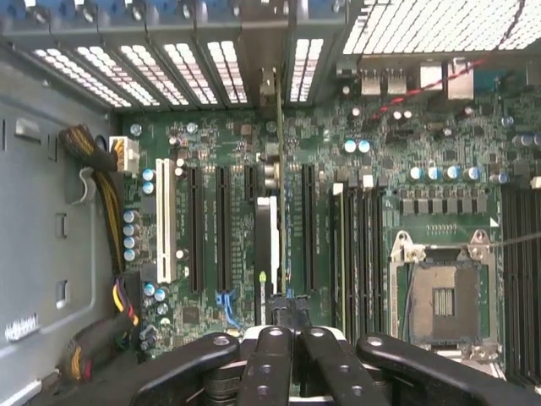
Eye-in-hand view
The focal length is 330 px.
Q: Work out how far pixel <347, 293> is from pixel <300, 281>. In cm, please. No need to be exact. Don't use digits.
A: Three centimetres.
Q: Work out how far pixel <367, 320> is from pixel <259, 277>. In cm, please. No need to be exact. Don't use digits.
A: Eleven centimetres.
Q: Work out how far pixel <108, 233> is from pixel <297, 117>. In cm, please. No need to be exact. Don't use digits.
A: Sixteen centimetres.
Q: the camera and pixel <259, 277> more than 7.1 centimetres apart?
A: Yes.
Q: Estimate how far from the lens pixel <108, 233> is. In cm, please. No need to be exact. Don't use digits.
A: Twenty-three centimetres.
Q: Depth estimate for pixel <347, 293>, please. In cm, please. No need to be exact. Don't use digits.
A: Twenty-four centimetres.
